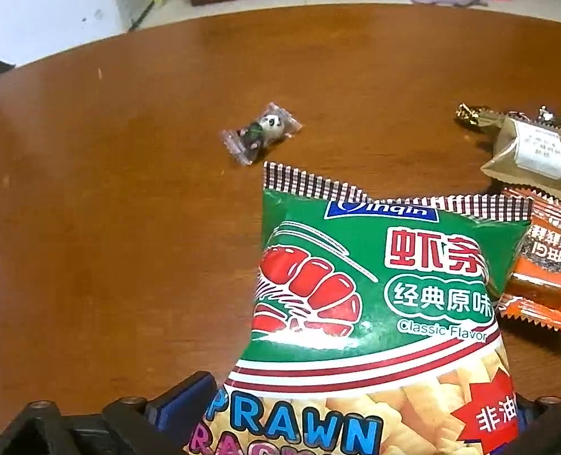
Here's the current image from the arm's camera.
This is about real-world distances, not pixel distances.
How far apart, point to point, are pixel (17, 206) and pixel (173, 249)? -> ~0.162 meters
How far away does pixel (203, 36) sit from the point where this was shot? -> ~0.426 meters
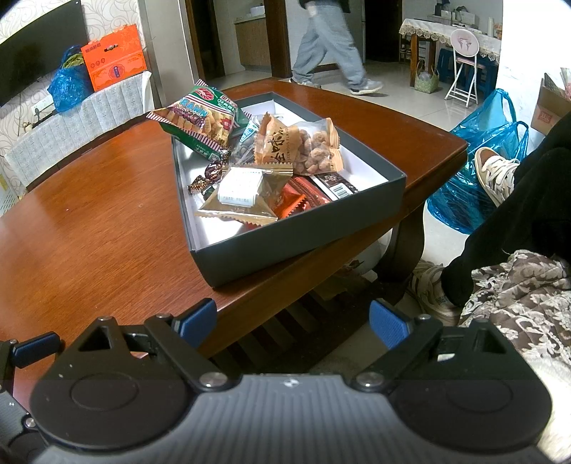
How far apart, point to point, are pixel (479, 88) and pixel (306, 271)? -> ~3.733 meters
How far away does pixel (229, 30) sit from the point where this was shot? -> ~2.971 meters
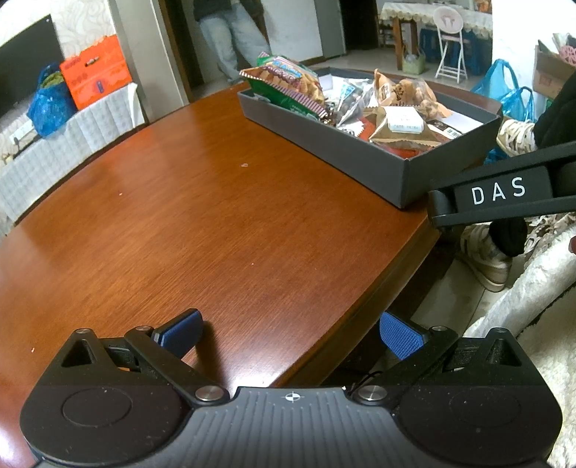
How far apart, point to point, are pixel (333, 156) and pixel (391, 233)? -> ~0.103 meters
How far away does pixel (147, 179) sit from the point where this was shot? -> ~0.326 meters
